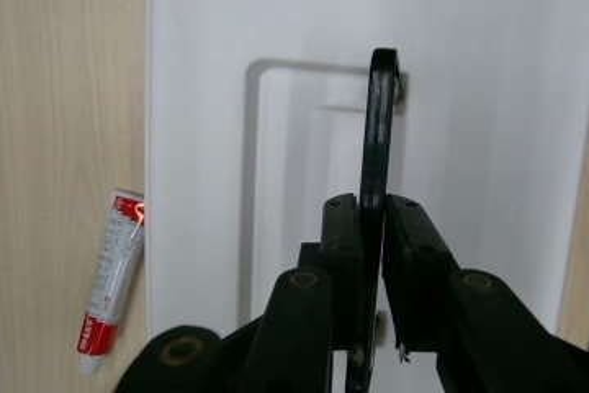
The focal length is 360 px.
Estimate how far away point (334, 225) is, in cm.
8.8
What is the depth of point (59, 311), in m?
0.26
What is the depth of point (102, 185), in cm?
25.7
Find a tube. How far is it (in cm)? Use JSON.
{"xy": [110, 282], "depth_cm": 25.1}
